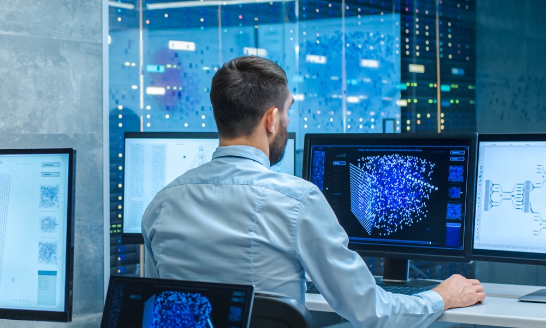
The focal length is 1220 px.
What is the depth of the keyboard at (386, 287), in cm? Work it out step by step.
Opposite edges: (305, 285), (428, 290)
Real size ≈ 33.3 cm
Size in the image = √((428 − 305)² + (290 − 285)²) = 123 px
Distance = focal length × real size / size in the image = 1220 × 33.3 / 123 = 330.3 cm
